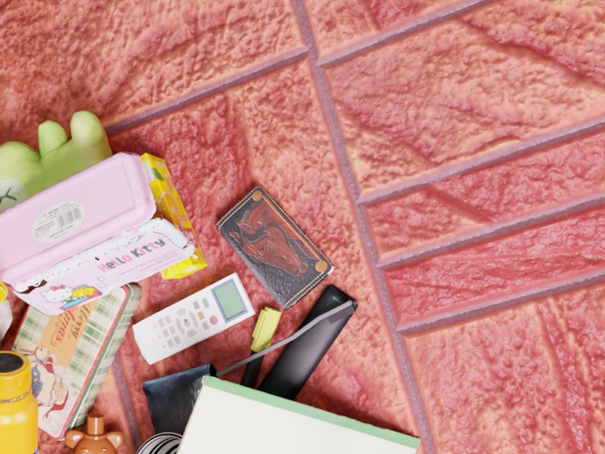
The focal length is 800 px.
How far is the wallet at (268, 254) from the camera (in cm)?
87.3
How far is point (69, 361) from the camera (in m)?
0.92
